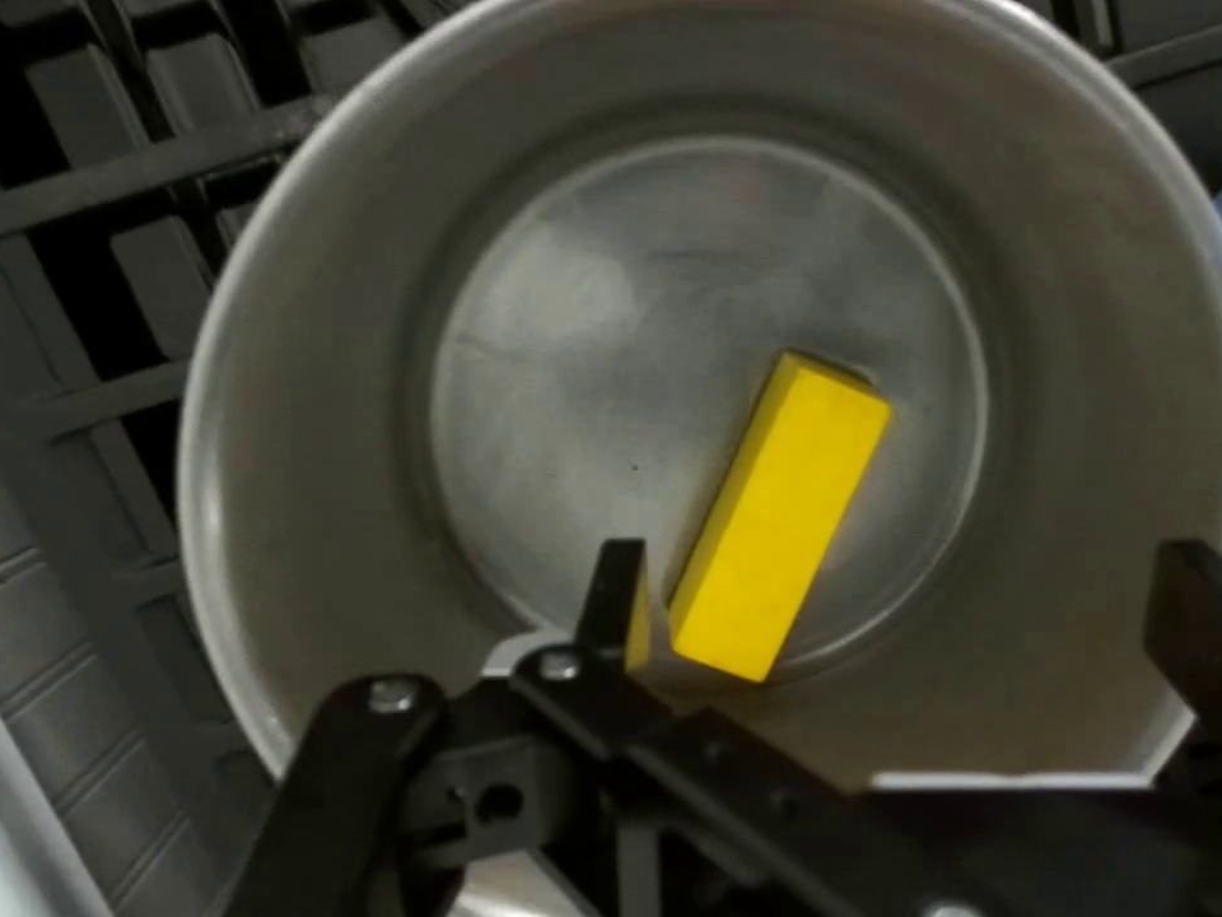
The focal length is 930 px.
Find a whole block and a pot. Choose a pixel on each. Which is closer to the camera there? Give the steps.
Whole block: at (784, 516), depth ~ 23.3 cm
Pot: at (312, 345), depth ~ 17.9 cm
Depths: 17.9 < 23.3
Closer: pot
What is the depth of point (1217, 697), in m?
0.14
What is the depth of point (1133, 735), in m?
0.18
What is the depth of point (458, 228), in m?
0.22
